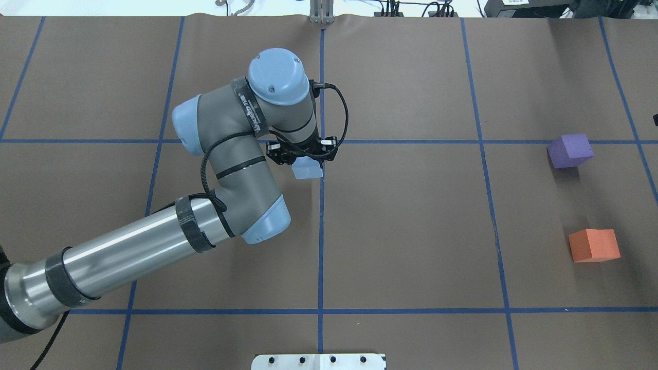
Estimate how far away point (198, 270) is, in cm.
78.7
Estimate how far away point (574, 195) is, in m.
0.86
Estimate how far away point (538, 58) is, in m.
0.99
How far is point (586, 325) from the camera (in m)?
0.76
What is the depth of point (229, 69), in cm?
97.6
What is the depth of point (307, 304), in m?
0.76
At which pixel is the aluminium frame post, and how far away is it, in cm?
(321, 11), 99.2 cm
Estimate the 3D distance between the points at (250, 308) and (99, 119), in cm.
61.2
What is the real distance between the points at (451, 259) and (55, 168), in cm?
95.1
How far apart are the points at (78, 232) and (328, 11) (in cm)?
83.5
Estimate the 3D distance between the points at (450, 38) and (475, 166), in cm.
39.8
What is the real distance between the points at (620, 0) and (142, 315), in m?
1.63
